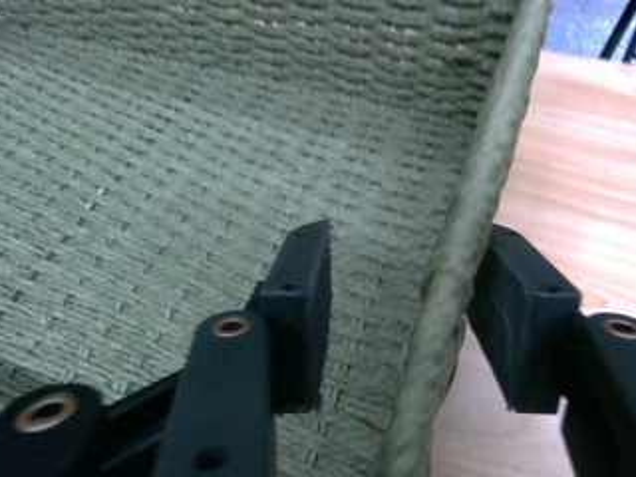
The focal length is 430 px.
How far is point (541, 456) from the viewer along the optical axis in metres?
0.148

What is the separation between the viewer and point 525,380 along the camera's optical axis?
74mm

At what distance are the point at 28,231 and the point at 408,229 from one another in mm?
193

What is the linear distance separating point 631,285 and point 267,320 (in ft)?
0.591

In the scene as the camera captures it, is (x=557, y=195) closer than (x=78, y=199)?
Yes

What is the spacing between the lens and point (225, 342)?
6.9cm

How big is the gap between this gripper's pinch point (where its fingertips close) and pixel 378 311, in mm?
80

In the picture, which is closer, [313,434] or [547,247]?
[313,434]

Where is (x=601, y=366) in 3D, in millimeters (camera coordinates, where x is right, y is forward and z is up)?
(41, 58, -18)

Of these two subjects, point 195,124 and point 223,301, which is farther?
point 195,124

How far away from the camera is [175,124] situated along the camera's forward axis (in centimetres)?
27.1

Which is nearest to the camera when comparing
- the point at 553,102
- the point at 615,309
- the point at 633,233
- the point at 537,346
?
the point at 537,346

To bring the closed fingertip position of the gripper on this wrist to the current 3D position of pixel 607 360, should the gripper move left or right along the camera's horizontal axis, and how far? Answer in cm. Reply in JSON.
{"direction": "right", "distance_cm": 2.2}

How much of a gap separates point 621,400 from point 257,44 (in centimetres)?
26.4

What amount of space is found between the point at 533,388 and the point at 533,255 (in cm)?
2.5

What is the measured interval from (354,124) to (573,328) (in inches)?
8.03

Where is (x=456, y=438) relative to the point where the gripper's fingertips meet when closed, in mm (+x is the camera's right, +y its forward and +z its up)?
(32, 44, -67)

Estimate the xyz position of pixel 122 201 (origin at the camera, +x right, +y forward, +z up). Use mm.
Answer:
(-103, 239, 20)

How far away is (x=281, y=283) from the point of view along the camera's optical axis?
8.0cm

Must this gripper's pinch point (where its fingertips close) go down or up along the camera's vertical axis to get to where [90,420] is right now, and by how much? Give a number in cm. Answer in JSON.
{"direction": "down", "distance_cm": 1.7}

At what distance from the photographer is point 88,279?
213mm

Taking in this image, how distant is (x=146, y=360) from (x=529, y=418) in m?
0.155

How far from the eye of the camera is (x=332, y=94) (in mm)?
269

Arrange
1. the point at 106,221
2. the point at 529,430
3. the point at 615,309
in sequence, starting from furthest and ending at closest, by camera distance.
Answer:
the point at 106,221 > the point at 615,309 > the point at 529,430

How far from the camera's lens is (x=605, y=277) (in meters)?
0.183

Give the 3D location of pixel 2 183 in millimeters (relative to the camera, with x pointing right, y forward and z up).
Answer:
(-174, 255, 30)

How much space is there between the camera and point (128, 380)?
0.601ft
